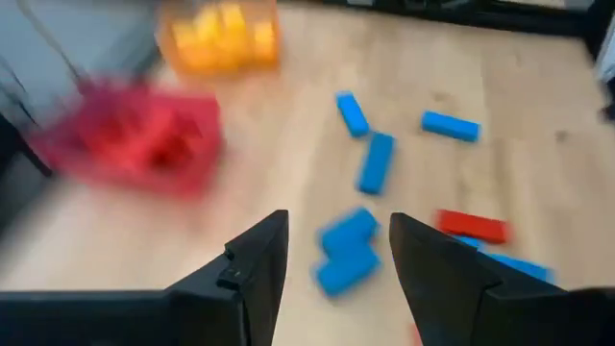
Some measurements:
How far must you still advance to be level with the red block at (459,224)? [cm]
21.3 centimeters

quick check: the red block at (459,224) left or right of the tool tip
right

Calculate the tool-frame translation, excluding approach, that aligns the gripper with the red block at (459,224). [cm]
right 15.7 centimeters, then down 11.5 centimeters

